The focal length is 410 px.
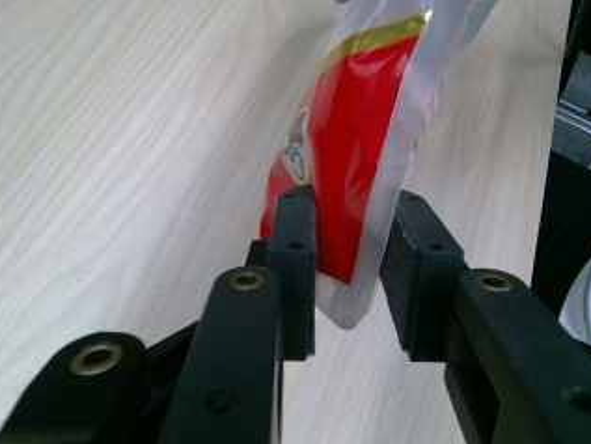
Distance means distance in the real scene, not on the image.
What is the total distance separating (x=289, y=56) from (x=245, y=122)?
7.4 centimetres

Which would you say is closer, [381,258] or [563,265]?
[381,258]

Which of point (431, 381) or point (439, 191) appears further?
point (439, 191)

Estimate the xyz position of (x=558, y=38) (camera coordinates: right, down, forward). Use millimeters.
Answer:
(258, -180, 378)

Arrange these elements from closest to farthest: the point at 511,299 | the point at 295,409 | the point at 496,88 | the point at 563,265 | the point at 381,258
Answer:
the point at 511,299 → the point at 381,258 → the point at 295,409 → the point at 496,88 → the point at 563,265

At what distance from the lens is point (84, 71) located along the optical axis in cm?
28.6

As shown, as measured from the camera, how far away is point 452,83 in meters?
0.330

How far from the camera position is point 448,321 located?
81 mm

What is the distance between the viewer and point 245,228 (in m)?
0.252

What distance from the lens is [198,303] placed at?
0.229 m

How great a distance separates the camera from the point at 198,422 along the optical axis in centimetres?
4.9

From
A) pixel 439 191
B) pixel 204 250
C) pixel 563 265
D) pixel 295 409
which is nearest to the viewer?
pixel 295 409

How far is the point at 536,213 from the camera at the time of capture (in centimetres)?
28.6

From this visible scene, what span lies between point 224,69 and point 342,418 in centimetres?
24.7

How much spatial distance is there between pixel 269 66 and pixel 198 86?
0.187ft

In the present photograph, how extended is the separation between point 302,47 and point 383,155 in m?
0.264

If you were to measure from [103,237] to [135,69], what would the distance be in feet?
0.421

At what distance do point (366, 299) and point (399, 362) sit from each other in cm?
14.2

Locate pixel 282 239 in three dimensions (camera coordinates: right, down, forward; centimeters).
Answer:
(-0.3, 0.4, 8.8)

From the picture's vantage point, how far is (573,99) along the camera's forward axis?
4.102 ft

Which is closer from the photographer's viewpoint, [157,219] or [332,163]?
[332,163]

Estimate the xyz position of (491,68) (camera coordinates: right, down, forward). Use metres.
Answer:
(0.173, -0.136, 0.346)

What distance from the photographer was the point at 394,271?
9.4 centimetres
